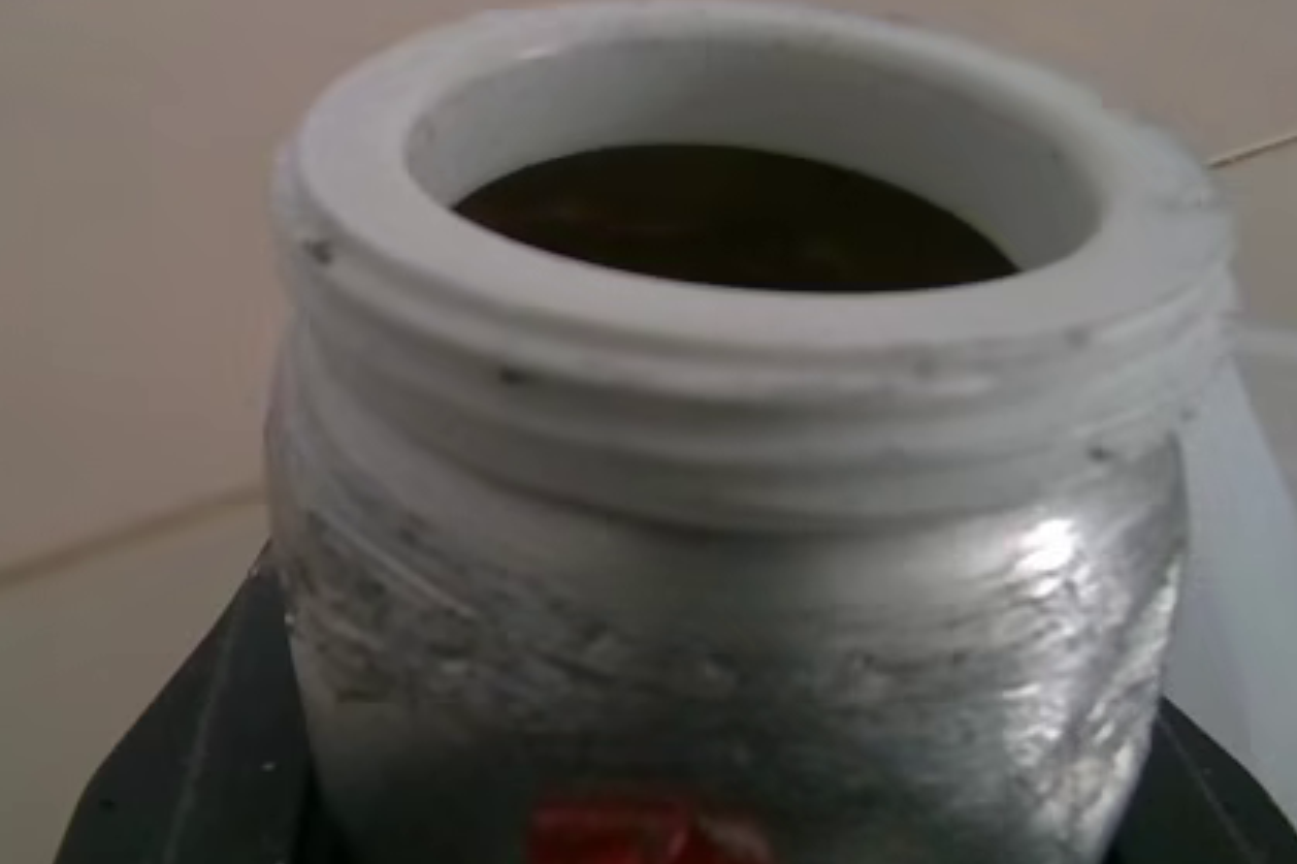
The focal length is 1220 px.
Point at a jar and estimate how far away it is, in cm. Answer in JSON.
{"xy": [812, 565], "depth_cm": 5.1}
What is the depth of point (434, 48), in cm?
6.4
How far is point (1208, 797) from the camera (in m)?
0.07
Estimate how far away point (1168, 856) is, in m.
0.06
